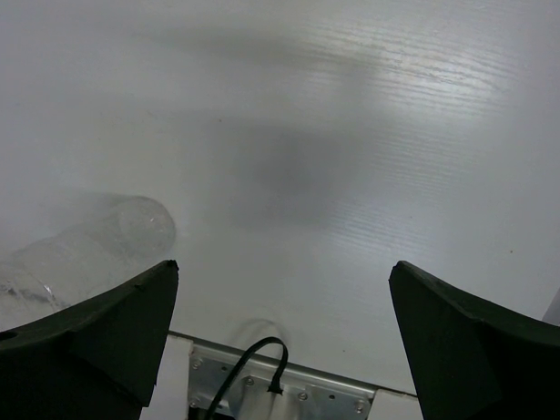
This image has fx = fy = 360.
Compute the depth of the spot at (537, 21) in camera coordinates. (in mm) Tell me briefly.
Maybe 236 mm.
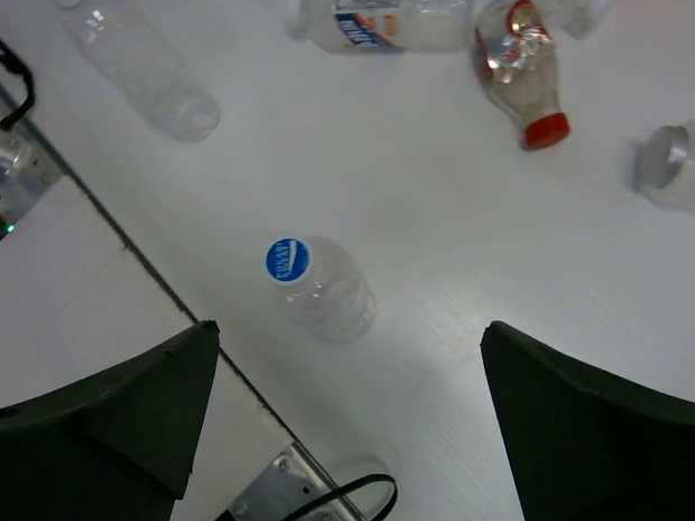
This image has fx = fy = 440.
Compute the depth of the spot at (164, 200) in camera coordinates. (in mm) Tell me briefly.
Maybe 503 mm.
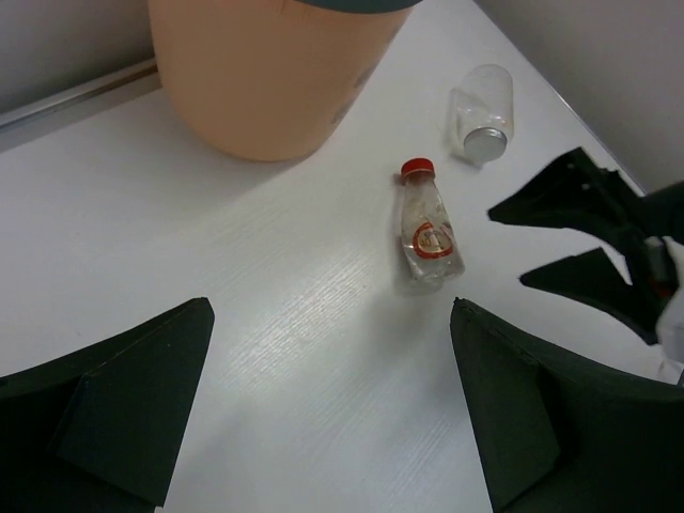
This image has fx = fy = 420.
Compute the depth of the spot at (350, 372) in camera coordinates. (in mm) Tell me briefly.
Maybe 420 mm.
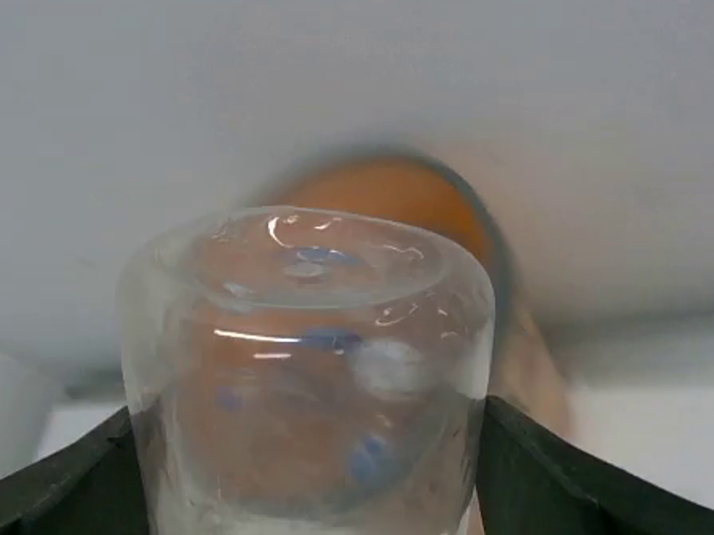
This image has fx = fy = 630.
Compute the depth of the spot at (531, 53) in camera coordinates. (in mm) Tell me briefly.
Maybe 359 mm.
